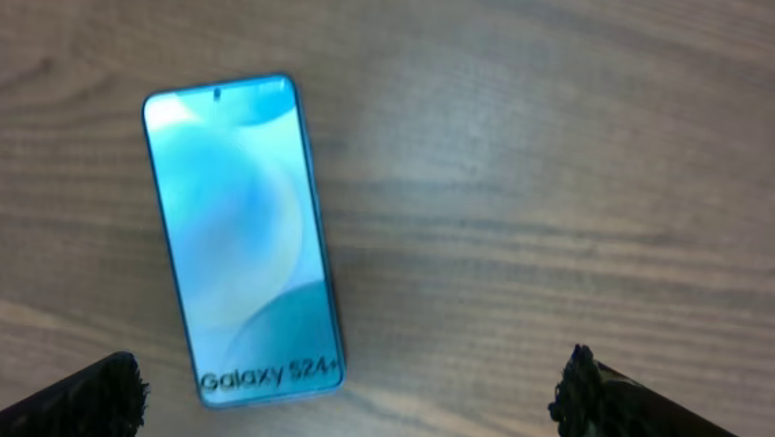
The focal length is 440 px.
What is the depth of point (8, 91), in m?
0.211
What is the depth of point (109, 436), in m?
0.084
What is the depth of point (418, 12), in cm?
21.4
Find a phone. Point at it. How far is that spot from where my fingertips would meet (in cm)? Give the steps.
Where the fingertips would meet: pixel (354, 380), depth ≈ 9.5 cm
Phone: pixel (226, 128), depth ≈ 20.7 cm
Forward = object depth − fingertip depth = 20.7 − 9.5 = 11.2 cm
Right of the fingertips ≈ -6.1 cm
Down from the fingertips ≈ -7.8 cm
Straight-line distance = √(forward² + right² + down²) = √(11.2² + (-6.1)² + (-7.8)²) = 14.9 cm
